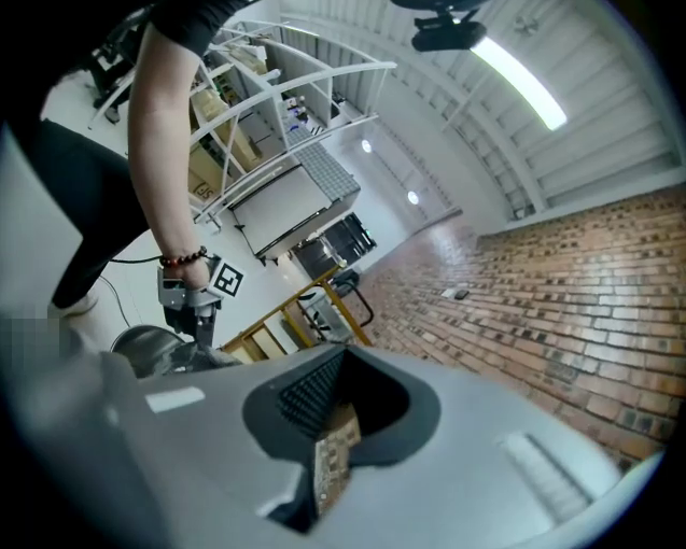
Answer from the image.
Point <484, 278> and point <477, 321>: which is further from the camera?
Point <484, 278>.

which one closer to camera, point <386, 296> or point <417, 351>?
Point <417, 351>.

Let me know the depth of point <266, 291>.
About 175 centimetres.

